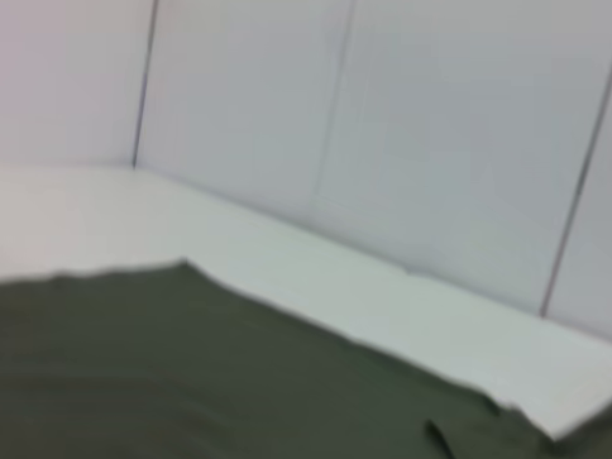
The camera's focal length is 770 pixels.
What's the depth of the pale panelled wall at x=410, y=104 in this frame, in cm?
105.8 cm

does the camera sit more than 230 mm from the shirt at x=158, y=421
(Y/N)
Y

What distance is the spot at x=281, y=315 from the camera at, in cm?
74.4 cm

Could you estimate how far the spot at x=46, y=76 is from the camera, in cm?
115.0 cm

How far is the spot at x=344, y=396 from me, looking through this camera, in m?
0.589 m

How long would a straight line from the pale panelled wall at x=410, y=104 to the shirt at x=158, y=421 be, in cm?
67.6 cm

